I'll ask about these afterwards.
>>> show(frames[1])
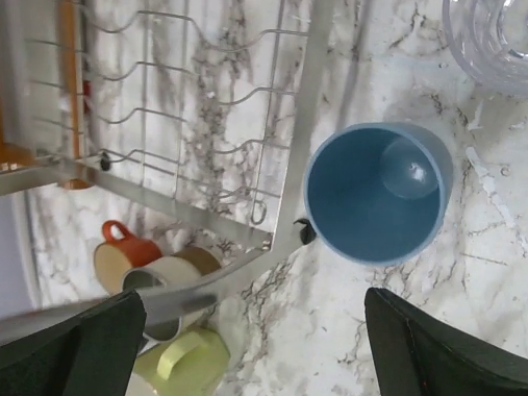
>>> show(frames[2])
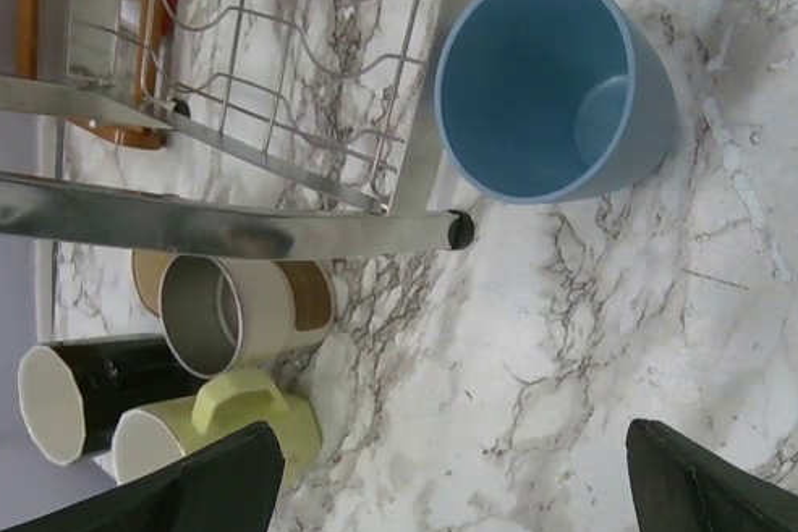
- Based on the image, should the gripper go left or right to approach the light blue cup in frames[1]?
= right
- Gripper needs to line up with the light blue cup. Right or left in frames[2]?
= right
